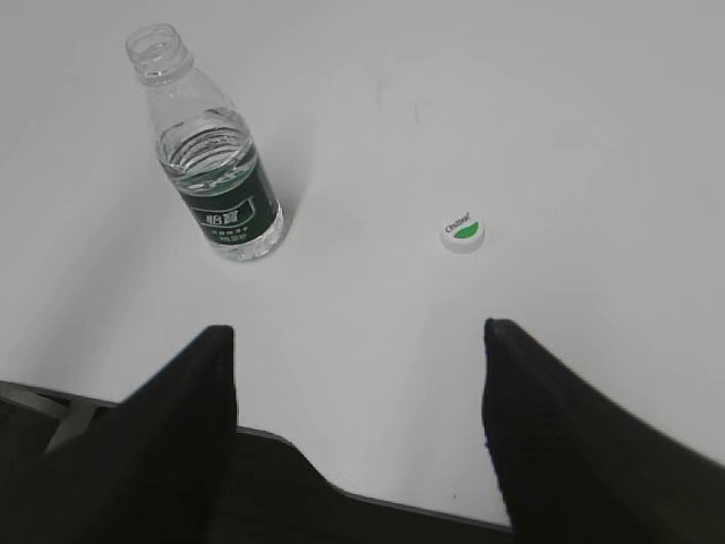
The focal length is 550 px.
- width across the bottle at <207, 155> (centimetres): 5.6
